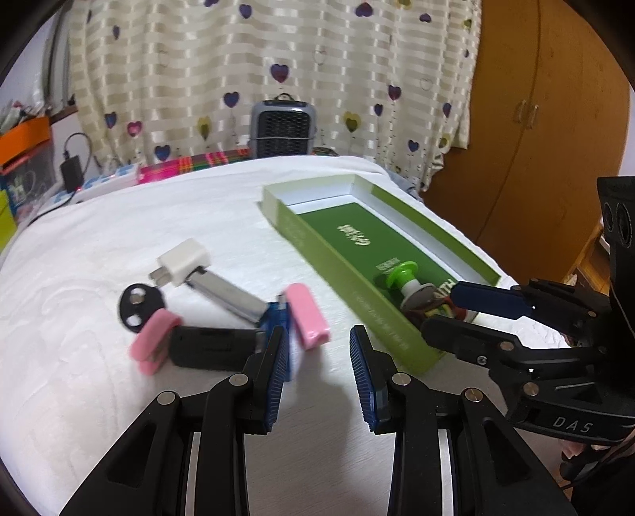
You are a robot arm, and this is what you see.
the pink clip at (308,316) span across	0.8 inches
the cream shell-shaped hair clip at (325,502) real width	not found
